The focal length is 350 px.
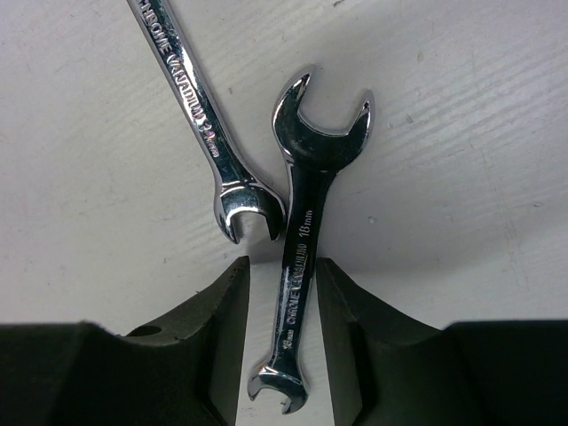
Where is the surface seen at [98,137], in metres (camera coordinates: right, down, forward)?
(-0.074, -0.031, 0.136)

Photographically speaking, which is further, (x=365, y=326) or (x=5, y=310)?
(x=5, y=310)

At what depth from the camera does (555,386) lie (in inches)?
1.20

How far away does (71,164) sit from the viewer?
0.469ft

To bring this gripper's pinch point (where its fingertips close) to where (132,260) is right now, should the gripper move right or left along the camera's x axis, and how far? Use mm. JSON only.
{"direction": "left", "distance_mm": 70}

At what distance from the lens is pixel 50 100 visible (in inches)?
5.21

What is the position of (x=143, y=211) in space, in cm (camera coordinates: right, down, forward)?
(-6.2, -0.2, 14.8)

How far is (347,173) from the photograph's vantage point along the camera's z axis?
0.128 meters

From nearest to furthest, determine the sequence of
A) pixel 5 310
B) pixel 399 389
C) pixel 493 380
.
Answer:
pixel 493 380
pixel 399 389
pixel 5 310

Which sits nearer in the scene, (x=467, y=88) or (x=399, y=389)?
(x=399, y=389)

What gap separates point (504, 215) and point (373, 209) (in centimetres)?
4.7

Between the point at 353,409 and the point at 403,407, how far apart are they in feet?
0.089

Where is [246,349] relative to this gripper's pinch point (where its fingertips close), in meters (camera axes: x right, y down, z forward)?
(-0.019, 0.043, 0.025)

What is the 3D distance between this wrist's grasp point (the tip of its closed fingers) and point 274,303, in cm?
2.1

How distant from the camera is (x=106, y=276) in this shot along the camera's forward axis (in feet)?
0.545

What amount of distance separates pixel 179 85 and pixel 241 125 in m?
0.025

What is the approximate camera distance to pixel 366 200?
0.132 metres

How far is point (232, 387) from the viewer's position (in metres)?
0.107

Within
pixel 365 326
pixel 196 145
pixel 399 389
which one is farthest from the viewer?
pixel 196 145

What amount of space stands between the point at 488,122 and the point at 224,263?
0.114 meters

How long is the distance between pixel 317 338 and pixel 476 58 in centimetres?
12.9

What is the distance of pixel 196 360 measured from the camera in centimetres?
6.6

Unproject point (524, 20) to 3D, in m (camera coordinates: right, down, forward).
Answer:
(0.069, -0.057, 0.102)

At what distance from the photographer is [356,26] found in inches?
4.26

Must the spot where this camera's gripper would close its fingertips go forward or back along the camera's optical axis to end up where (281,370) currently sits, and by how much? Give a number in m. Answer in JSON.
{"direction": "forward", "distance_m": 0.022}

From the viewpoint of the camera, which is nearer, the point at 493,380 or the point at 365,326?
the point at 493,380

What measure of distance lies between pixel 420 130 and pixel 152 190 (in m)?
0.105
